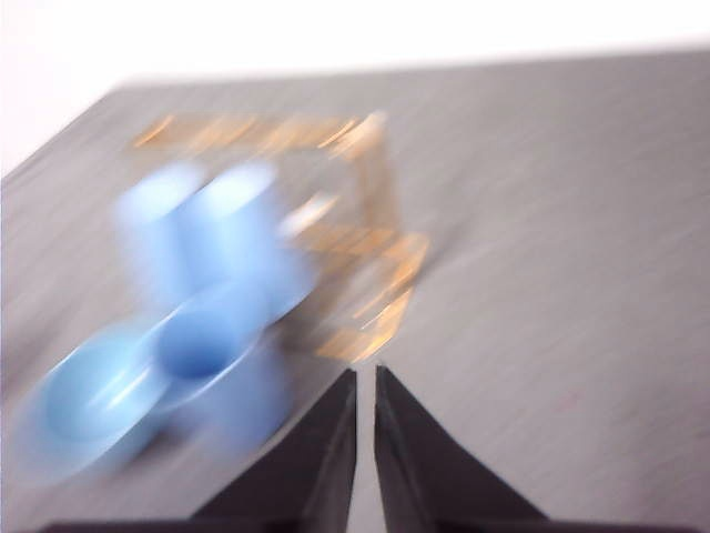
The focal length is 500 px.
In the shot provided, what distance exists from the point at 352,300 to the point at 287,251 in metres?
0.09

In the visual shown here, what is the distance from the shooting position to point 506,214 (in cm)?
51.4

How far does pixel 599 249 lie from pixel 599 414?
164 millimetres

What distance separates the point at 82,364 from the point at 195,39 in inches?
27.41

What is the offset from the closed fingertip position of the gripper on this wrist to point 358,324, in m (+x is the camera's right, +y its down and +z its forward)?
(-0.006, 0.026, 0.337)

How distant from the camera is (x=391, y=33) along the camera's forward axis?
30.78 inches

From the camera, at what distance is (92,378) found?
44.8cm

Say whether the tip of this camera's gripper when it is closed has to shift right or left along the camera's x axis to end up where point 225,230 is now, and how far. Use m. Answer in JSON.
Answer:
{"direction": "left", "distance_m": 0.109}

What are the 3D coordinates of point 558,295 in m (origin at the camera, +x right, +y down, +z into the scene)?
(0.168, 0.027, 0.433)

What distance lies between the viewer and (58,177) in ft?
2.61

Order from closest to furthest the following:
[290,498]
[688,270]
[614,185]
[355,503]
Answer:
[290,498] < [355,503] < [688,270] < [614,185]

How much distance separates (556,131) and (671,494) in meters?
0.41

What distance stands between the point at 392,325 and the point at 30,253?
0.52 m

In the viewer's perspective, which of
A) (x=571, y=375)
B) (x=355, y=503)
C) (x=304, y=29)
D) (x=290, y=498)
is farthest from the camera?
(x=304, y=29)

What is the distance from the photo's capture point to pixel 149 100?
36.05 inches

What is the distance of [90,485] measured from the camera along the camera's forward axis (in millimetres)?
412

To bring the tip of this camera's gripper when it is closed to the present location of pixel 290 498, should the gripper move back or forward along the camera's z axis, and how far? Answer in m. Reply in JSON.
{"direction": "back", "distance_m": 0.053}

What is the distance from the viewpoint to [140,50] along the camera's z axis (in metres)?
0.98

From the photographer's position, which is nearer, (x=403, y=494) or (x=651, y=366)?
(x=403, y=494)

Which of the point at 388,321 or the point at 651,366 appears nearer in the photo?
the point at 651,366

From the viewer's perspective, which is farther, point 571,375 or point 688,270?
point 688,270

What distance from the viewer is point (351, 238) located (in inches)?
21.37

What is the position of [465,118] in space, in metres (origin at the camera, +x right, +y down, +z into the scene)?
(0.131, -0.190, 0.649)

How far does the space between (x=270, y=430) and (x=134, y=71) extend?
890 millimetres

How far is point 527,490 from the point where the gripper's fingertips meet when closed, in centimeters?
26.5

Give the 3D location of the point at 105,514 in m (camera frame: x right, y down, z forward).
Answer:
(-0.201, 0.195, 0.391)

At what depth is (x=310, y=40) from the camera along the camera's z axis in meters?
0.84
